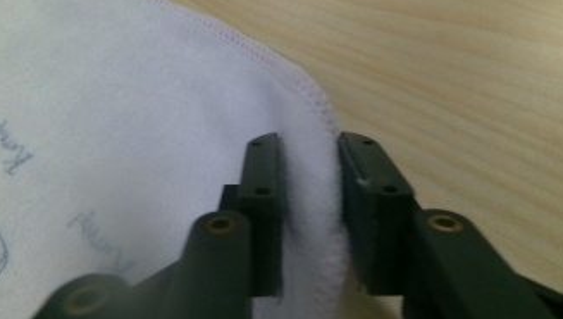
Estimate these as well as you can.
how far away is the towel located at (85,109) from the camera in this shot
about 0.131 m
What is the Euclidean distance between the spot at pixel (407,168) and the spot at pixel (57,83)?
about 0.132 m
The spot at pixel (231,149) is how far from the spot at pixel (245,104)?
about 0.016 m
